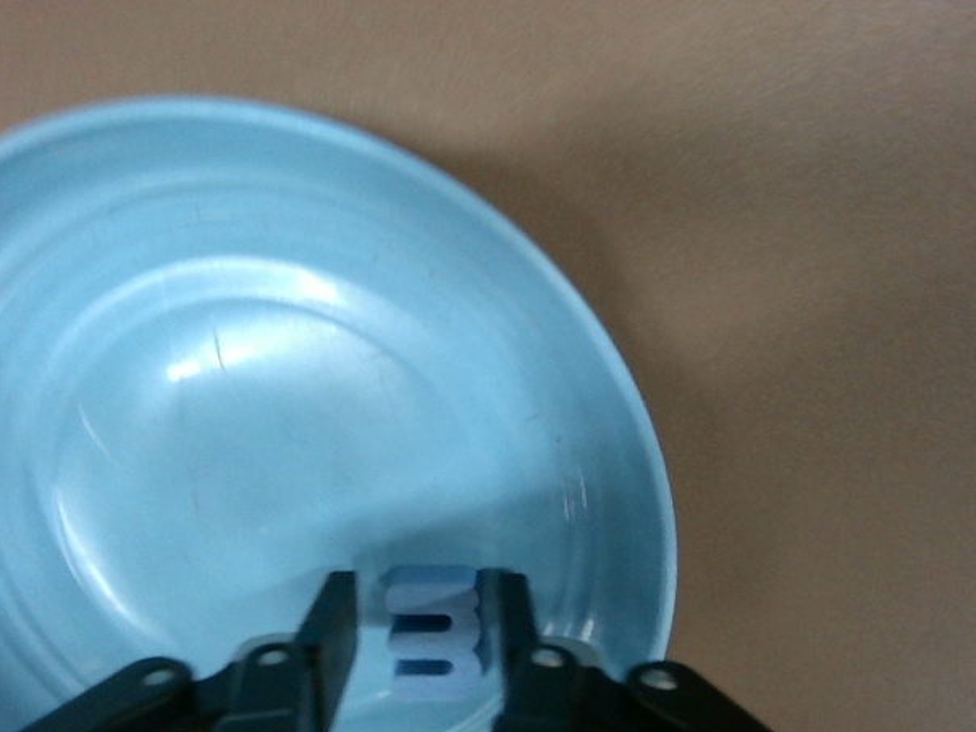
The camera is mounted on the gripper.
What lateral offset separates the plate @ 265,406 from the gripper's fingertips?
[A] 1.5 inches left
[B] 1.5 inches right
A
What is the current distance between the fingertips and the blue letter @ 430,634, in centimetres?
0.9 centimetres
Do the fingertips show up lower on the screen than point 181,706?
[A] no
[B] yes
A
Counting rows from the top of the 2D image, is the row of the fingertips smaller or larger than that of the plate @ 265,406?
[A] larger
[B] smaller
A
